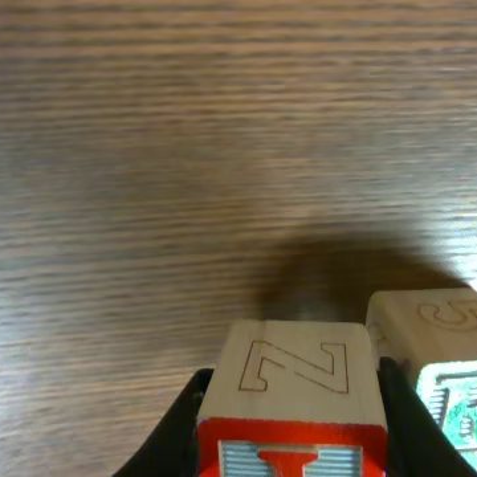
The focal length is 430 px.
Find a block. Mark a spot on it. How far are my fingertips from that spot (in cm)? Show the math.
Where the fingertips would meet: pixel (281, 391), depth ~ 9.5 cm
Block: pixel (292, 412), depth ~ 7.2 cm
Forward = object depth - fingertip depth = 7.2 - 9.5 = -2.3 cm
Right of the fingertips ~ 0.2 cm
Down from the fingertips ~ -0.5 cm
Distance = sqrt(forward**2 + right**2 + down**2) = sqrt((-2.3)**2 + 0.2**2 + (-0.5)**2) = 2.4 cm
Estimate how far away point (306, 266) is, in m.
0.11
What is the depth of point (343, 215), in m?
0.10
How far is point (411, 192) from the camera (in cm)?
10.3
